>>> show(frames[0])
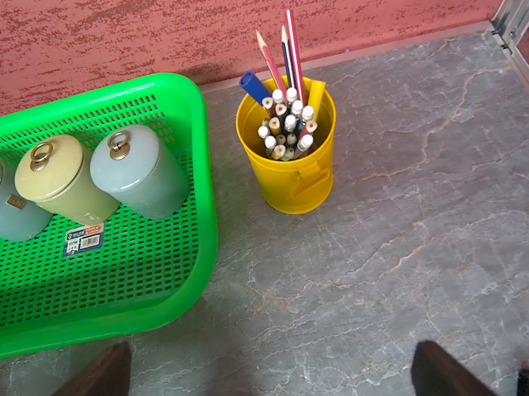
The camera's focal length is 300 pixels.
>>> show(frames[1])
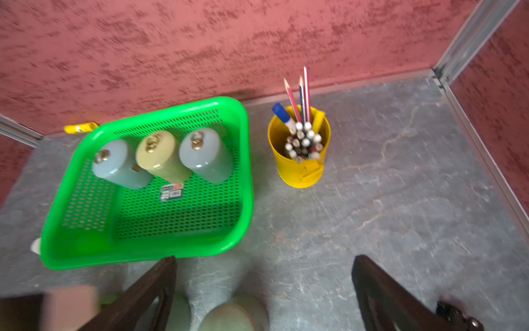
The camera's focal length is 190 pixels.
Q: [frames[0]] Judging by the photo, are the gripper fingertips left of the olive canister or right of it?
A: Right.
